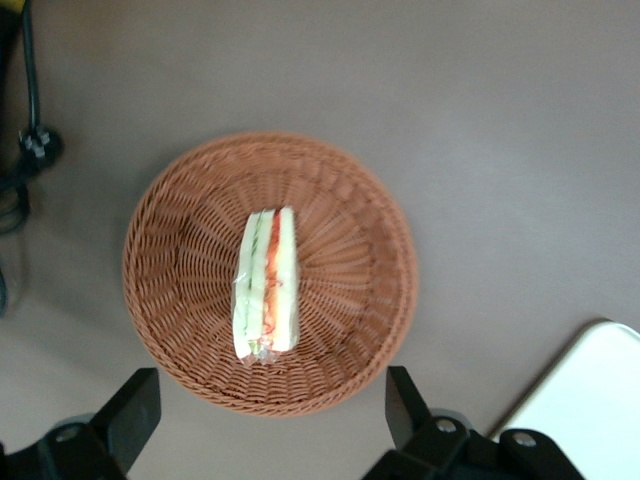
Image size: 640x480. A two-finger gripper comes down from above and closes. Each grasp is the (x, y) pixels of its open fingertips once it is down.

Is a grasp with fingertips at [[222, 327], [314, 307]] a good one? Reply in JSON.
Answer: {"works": true}

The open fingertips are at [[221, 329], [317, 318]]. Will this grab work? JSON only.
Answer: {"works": true}

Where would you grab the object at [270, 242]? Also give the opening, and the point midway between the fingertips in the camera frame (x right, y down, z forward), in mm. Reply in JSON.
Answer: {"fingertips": [[223, 316], [309, 304]], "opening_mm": 79, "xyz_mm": [-51, 59, 350]}

